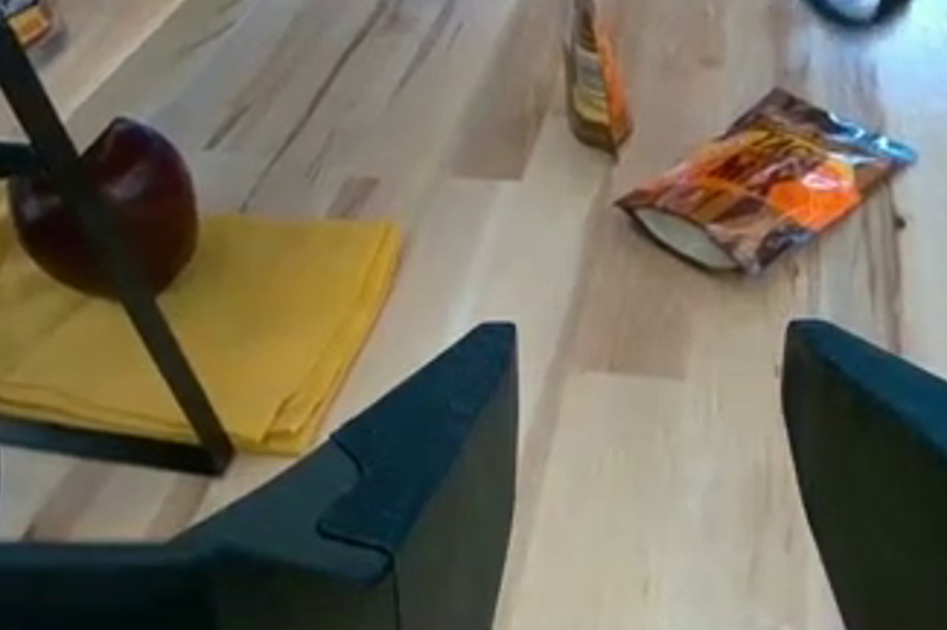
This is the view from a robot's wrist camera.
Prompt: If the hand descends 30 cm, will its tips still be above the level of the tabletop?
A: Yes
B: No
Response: B

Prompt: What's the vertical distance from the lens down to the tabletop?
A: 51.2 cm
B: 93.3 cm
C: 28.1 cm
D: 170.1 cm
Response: C

